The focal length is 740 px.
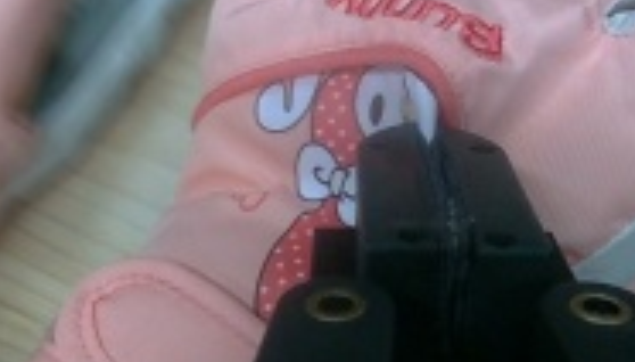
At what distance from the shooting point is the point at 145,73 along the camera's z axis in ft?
0.778

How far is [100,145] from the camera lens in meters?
0.225

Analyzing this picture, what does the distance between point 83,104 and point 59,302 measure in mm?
54

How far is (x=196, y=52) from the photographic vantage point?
24.1 centimetres

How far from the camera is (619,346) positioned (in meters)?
0.065

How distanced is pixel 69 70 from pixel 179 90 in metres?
0.036

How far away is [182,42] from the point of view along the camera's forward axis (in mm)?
243

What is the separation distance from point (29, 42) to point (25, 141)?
0.083ft

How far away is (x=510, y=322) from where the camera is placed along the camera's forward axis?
77mm

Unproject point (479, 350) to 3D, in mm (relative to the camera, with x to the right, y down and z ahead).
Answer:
(17, 18, 79)

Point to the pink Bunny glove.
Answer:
[585,5]

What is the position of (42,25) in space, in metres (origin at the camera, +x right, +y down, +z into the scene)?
(-0.071, -0.041, 0.195)

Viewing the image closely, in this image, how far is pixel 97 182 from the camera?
21.9 cm

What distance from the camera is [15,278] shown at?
0.674 feet
